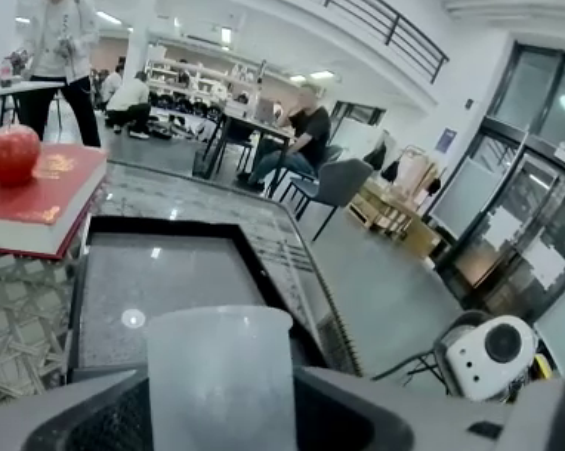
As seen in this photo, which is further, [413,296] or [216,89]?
[216,89]

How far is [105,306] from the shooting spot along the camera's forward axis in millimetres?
154

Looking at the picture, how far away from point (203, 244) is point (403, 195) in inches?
168.39

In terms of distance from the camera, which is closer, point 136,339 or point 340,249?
point 136,339

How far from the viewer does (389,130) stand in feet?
16.43

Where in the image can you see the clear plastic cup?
(221,395)

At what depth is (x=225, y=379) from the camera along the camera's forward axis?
0.05 m

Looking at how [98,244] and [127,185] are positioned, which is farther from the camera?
[127,185]

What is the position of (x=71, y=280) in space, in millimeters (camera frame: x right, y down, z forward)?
(-221, 52, 163)

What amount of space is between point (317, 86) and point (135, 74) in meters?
3.71

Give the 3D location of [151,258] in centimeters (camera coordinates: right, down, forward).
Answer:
(-15.4, 3.6, 23.3)

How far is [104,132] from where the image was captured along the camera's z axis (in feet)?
7.57

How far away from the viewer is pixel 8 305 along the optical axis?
0.10 meters

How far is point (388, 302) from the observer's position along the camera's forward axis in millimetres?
1947

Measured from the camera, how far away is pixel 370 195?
3.55m

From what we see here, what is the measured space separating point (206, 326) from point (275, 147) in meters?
2.37

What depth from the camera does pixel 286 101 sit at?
4.78m

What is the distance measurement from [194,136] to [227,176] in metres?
1.47
